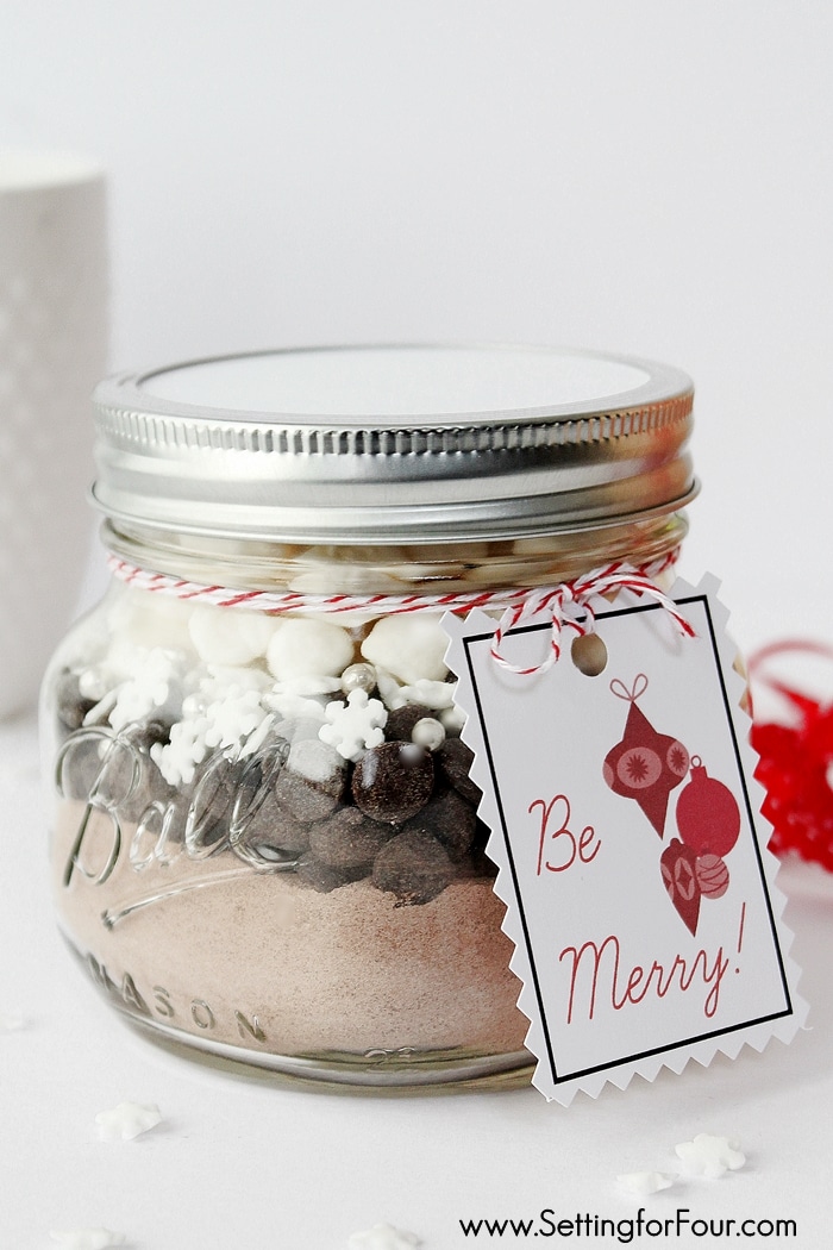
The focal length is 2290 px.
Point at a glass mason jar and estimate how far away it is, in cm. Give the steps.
Position in the image: (327, 686)
Edge pixels: (212, 1051), (432, 351)
Apparent size = √((432 - 212)² + (1051 - 351)²) = 734 px
True size ≈ 10.7 cm
Distance from the camera = focal length · true size / apparent size = 2290 · 10.7 / 734 = 33.4 cm
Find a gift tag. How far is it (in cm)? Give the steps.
Position in the image: (627, 841)
Edge pixels: (597, 616), (676, 1069)
Apparent size = √((676 - 597)² + (1069 - 616)²) = 460 px
True size ≈ 6.7 cm
Distance from the camera = focal length · true size / apparent size = 2290 · 6.7 / 460 = 33.4 cm
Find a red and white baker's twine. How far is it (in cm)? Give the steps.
Position in the image: (512, 600)
Edge pixels: (112, 570), (682, 616)
Apparent size = √((682 - 112)² + (616 - 570)²) = 572 px
True size ≈ 8.3 cm
Distance from the camera = focal length · true size / apparent size = 2290 · 8.3 / 572 = 33.2 cm
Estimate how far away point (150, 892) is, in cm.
34.4
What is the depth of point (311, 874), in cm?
32.7
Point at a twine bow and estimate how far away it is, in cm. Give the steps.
Position in the image: (582, 606)
Edge pixels: (493, 644), (672, 561)
Apparent size = √((672 - 493)² + (644 - 561)²) = 197 px
True size ≈ 2.9 cm
Distance from the camera = focal length · true size / apparent size = 2290 · 2.9 / 197 = 33.7 cm
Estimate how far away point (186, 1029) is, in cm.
34.7
